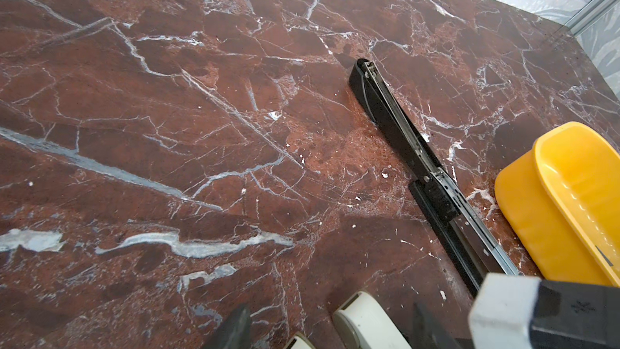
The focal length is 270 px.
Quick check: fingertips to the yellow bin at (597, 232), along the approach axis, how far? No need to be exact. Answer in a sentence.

Along the gripper's pointing direction, the yellow bin lies ahead of the fingertips by 20cm.

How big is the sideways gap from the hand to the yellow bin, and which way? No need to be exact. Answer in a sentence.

Measured left/right from the fingertips, the yellow bin sits 34cm to the right.

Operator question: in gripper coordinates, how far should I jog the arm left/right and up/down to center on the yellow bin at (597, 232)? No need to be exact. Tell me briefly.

Shift 34cm to the right and 13cm down.

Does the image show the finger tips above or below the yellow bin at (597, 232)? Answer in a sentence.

The finger tips appear below the yellow bin at (597, 232) in the image.

